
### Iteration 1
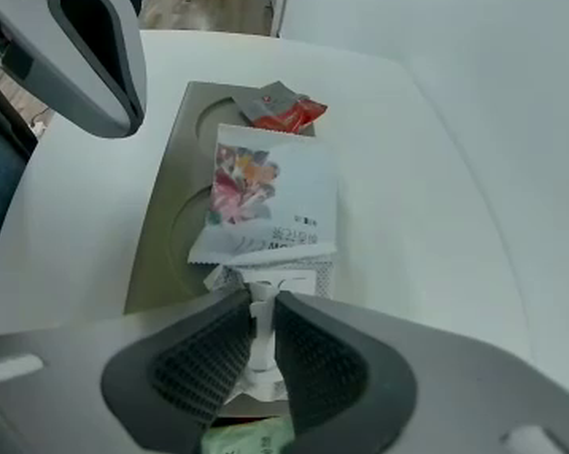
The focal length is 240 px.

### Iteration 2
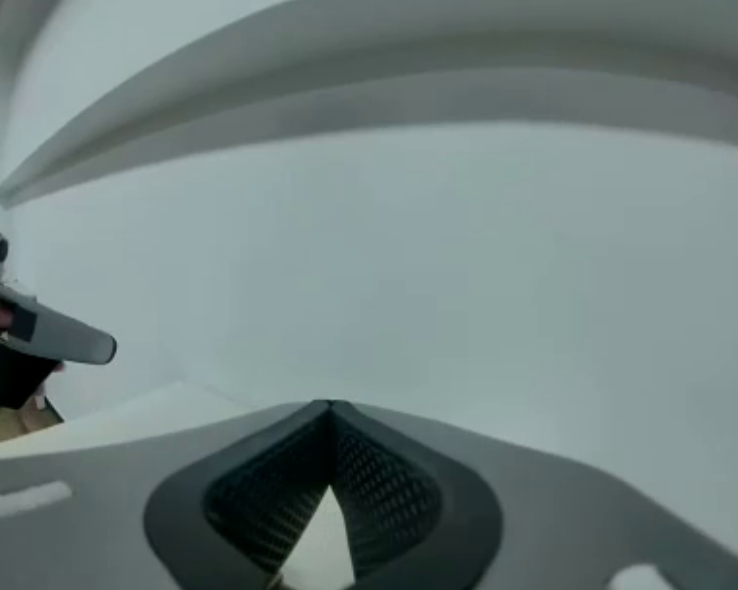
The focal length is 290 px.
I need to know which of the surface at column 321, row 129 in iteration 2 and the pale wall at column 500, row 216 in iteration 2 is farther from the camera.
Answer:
That would be the surface at column 321, row 129 in iteration 2.
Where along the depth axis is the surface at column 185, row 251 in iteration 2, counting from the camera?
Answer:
Somewhere near 620 mm.
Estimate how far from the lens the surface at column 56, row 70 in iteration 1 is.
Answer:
About 63 mm.
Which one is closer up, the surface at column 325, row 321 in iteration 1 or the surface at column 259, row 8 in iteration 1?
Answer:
The surface at column 325, row 321 in iteration 1 is in front.
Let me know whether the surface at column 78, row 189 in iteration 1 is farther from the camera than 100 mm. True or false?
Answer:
true
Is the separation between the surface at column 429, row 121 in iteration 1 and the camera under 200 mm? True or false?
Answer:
false
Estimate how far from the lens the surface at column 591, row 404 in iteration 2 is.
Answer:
It's roughly 400 mm from the lens.
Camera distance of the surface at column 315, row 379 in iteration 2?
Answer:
The depth is 540 mm.
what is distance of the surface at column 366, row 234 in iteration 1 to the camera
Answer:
I'd say 246 mm.
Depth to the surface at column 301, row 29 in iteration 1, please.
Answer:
It's about 1058 mm away.
